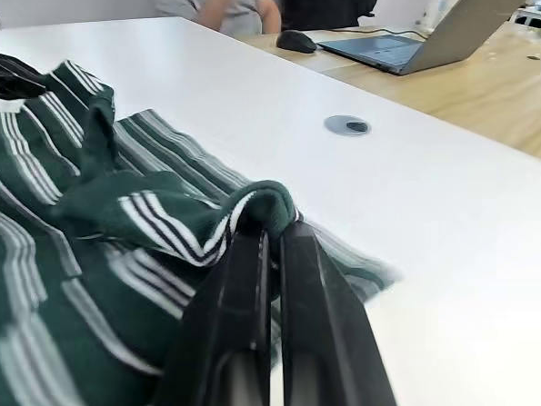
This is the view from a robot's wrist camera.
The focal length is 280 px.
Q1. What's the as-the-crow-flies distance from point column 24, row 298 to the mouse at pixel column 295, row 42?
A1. 0.699 metres.

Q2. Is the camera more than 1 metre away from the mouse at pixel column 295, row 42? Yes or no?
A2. No.

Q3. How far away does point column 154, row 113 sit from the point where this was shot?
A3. 0.334 metres.

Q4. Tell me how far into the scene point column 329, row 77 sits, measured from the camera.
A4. 0.478 metres.

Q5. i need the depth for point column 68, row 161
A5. 0.233 metres.

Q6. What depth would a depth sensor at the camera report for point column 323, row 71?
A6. 0.545 metres.

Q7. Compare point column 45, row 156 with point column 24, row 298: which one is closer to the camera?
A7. Point column 24, row 298.

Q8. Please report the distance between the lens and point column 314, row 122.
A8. 0.353 metres.

